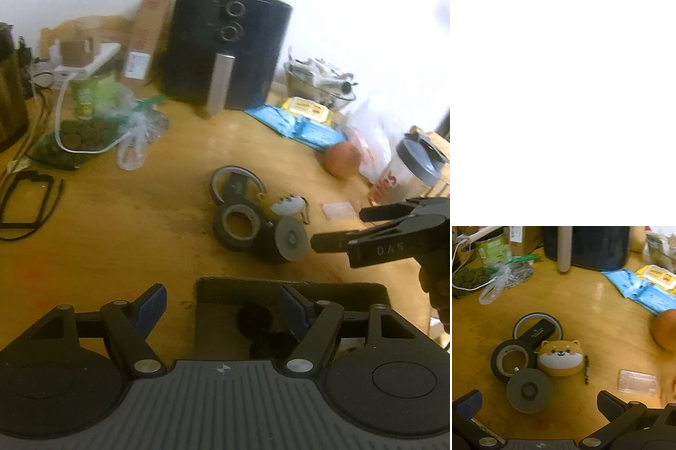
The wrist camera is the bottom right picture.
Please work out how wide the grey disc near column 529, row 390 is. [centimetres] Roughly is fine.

6 centimetres

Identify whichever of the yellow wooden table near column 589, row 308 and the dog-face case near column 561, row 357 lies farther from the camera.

the yellow wooden table

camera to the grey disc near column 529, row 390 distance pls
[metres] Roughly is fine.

0.22 metres

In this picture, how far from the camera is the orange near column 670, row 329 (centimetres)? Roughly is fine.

24 centimetres

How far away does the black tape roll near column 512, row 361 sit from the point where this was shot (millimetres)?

297 millimetres

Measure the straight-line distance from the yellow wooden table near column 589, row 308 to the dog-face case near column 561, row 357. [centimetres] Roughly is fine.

17 centimetres

